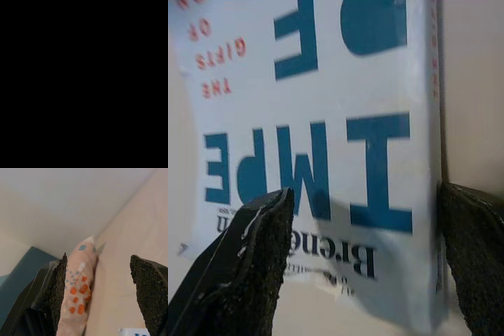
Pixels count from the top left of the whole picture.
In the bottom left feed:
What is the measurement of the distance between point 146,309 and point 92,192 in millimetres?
843

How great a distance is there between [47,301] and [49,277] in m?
0.012

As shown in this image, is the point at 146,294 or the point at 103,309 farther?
the point at 103,309

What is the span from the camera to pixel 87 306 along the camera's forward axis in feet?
1.942

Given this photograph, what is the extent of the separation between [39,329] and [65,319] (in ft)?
1.686

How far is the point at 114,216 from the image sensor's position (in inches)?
35.49

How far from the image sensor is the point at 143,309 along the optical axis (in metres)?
0.086

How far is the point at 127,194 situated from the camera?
2.635 feet

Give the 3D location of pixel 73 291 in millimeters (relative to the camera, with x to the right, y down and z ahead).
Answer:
(-44, 162, 587)

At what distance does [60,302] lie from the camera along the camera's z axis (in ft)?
0.279

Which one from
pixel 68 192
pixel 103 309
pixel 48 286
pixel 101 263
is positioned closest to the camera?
pixel 48 286

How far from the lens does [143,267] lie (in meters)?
0.088

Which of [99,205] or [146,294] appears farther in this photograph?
[99,205]

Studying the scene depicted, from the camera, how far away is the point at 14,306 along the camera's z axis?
63 millimetres

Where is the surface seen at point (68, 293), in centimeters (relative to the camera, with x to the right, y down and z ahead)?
(-6.4, 17.0, 58.1)

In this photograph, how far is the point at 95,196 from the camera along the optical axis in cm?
84.4

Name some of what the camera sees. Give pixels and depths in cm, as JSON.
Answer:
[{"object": "dotted peach pillow", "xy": [80, 286], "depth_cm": 60.8}]

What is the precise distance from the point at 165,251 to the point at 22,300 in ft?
1.168
